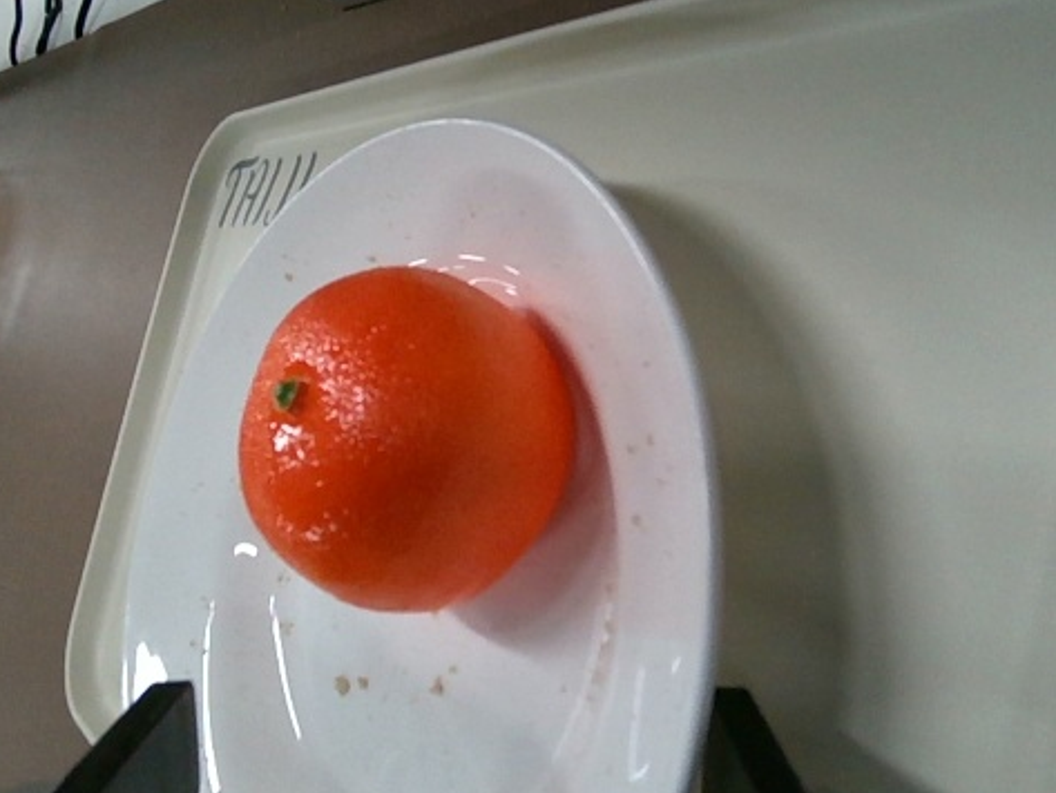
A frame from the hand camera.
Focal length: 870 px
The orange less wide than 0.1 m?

Yes

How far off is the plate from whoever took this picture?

0.20 m

